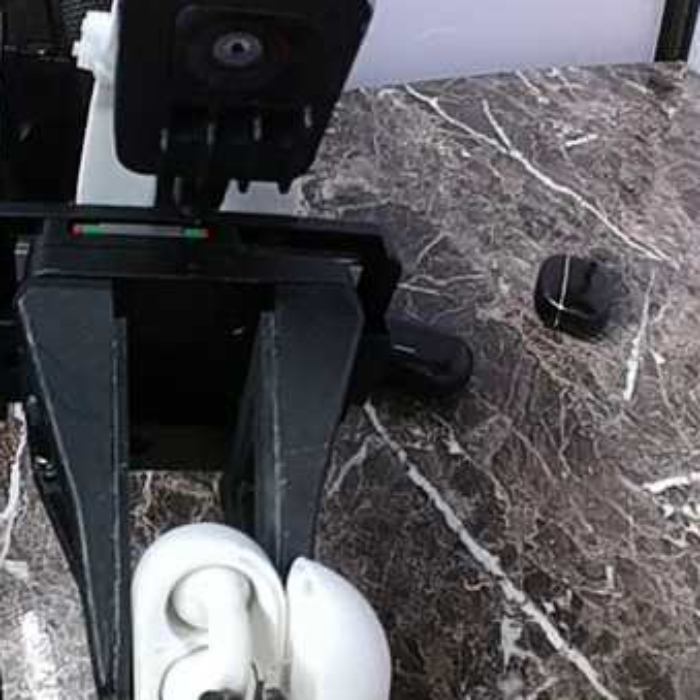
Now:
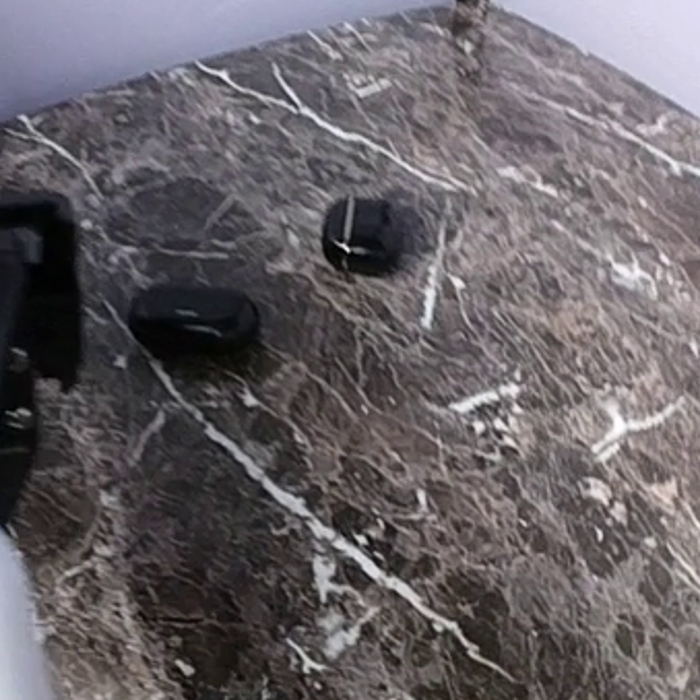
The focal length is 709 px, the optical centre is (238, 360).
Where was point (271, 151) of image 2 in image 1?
[482, 191]
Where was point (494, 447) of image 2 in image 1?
[680, 532]
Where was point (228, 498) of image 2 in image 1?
[424, 545]
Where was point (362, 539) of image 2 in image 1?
[550, 607]
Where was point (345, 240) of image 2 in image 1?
[561, 298]
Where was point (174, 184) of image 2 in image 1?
[385, 209]
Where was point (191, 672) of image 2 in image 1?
out of view
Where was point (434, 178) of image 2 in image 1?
[640, 246]
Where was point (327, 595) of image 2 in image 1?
[510, 659]
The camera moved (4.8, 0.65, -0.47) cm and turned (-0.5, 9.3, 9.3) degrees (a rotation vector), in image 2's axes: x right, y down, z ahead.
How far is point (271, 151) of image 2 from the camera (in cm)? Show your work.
In image 1: (482, 191)
Lens distortion: too large to triangulate
Depth ~ 48.1 cm
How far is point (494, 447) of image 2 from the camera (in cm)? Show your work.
In image 1: (680, 532)
Lens distortion: too large to triangulate
Depth ~ 30.9 cm
